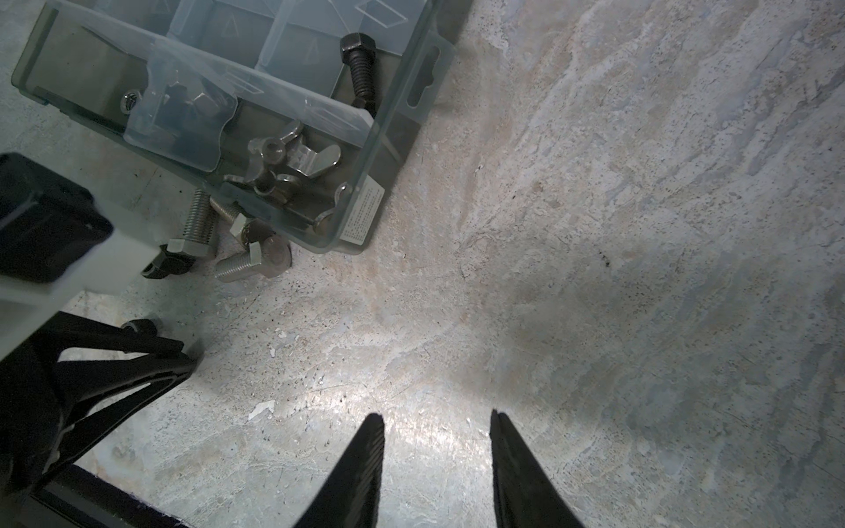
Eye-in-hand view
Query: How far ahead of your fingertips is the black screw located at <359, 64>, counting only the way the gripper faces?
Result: 16.1 cm
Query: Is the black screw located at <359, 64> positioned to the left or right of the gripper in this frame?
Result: left
